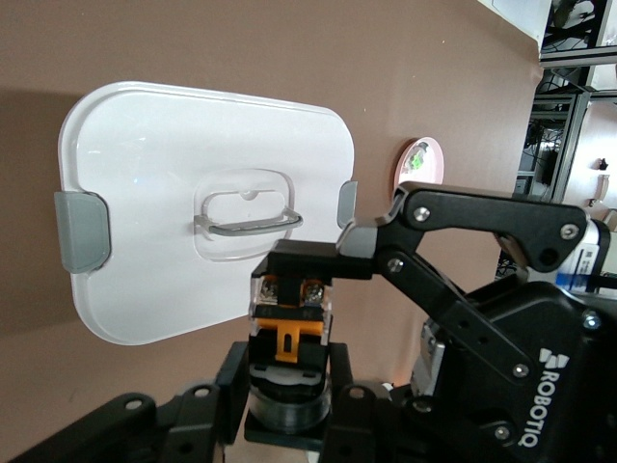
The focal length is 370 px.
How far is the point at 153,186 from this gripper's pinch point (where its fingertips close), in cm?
23.1

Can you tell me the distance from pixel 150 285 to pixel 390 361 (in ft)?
2.667

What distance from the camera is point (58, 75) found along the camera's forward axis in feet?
1.256

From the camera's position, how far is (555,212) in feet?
0.426

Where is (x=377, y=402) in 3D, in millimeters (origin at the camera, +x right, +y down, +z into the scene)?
(20, 51, 115)

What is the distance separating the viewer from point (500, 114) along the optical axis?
1.110 metres

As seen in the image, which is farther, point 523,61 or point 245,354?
point 523,61

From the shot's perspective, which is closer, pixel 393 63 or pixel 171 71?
pixel 171 71

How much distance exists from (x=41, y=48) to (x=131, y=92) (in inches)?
6.36

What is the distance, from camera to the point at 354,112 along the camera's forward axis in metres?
0.689

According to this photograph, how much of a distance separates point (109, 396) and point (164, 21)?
48.6 cm

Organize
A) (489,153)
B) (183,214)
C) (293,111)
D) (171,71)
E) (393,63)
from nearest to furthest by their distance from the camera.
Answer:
1. (183,214)
2. (293,111)
3. (171,71)
4. (393,63)
5. (489,153)

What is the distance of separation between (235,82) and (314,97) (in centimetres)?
15.0

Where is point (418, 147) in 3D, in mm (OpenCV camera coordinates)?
(237, -196, 825)

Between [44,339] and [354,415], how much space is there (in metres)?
0.465

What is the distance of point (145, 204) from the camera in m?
0.324

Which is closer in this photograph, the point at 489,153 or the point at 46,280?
the point at 46,280

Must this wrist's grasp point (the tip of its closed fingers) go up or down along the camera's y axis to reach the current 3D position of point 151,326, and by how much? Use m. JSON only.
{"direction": "down", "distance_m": 0.025}

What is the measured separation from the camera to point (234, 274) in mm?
408

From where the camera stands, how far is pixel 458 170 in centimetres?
101.0

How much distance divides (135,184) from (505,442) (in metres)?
0.308

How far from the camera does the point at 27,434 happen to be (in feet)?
1.456

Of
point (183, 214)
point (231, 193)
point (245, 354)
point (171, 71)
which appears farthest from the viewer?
point (171, 71)

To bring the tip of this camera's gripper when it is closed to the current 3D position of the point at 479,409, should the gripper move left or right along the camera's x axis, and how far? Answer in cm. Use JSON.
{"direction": "right", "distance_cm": 7.2}

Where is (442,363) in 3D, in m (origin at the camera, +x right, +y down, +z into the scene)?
(0.050, 0.048, 0.140)

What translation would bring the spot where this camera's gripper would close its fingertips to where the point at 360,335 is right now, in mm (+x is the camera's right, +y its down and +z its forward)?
(124, 171, 712)

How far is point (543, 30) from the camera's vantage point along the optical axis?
1.174m
